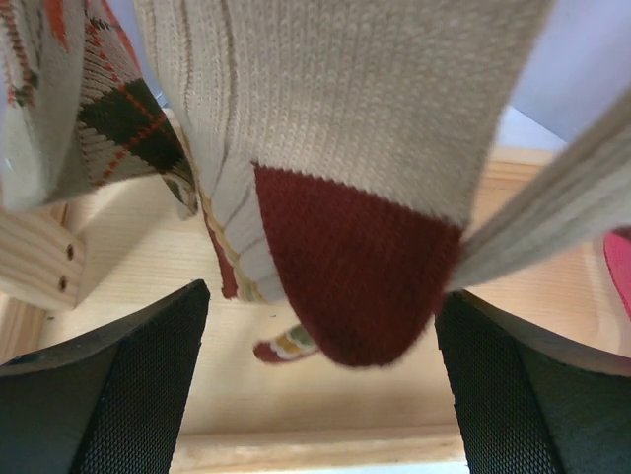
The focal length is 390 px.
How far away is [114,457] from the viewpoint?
0.084 meters

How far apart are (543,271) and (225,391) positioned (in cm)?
29.2

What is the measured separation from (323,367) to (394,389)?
0.184ft

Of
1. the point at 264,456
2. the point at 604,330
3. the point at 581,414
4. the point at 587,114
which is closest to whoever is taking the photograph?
the point at 581,414

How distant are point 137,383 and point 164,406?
2.0 centimetres

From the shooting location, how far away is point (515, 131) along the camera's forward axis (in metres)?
0.416

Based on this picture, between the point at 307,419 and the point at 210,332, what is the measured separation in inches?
3.60

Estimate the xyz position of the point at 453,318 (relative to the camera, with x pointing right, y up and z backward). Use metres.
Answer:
(0.042, -0.026, -0.123)

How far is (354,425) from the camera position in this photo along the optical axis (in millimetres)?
273

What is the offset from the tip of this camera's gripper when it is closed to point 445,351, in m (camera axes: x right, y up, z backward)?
(0.044, -0.020, 0.017)

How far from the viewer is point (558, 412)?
6.8 cm

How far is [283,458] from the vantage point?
0.711ft

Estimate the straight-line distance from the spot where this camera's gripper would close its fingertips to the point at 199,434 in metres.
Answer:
0.170

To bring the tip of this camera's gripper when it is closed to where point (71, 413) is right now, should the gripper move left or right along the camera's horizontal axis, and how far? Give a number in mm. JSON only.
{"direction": "left", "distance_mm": 44}

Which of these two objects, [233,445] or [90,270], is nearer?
[233,445]

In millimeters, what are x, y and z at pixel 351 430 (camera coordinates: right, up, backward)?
(21, -130, -262)

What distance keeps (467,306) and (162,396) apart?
9.1cm

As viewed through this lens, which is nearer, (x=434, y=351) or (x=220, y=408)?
(x=220, y=408)

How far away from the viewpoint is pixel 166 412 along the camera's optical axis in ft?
0.359

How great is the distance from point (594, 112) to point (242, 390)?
0.442 metres

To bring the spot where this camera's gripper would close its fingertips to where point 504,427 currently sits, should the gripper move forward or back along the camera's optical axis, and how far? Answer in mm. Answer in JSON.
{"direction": "back", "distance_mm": 60}

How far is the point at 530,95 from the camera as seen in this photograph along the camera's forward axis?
424mm

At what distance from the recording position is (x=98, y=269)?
0.276m

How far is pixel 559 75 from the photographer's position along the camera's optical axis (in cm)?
39.4

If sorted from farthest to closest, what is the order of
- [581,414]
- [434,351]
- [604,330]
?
[604,330], [434,351], [581,414]

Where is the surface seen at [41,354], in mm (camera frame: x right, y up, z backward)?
(-60, -25, -82)

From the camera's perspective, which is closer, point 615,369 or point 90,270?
point 615,369
